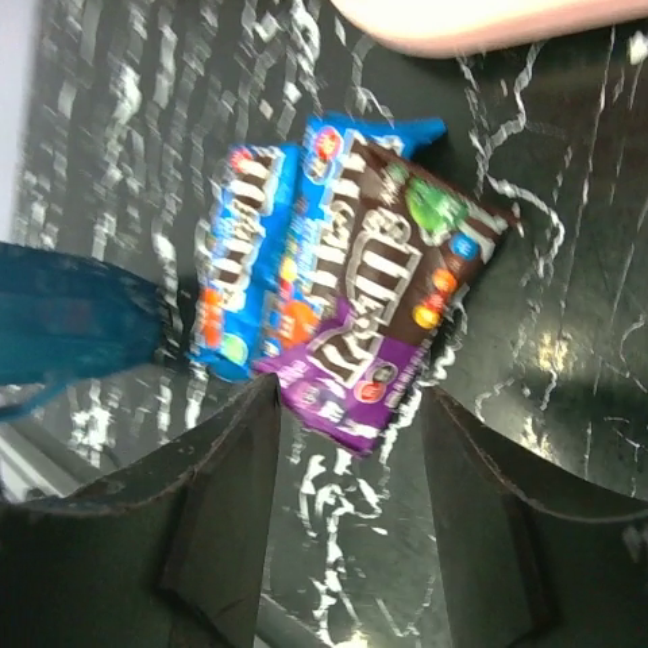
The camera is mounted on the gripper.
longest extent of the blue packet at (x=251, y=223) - 0.117 metres
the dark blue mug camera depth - 0.272 metres
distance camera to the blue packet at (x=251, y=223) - 0.258 metres
